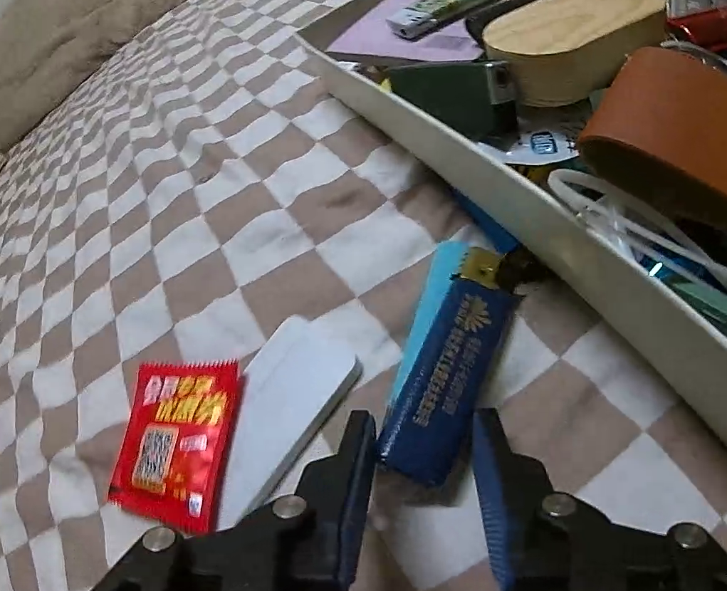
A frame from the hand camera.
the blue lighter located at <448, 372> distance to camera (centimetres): 12
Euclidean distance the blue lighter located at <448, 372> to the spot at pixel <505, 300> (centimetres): 3
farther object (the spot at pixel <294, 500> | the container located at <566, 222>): container located at <566, 222>
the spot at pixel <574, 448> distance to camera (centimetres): 11
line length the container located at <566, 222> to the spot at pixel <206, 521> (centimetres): 14
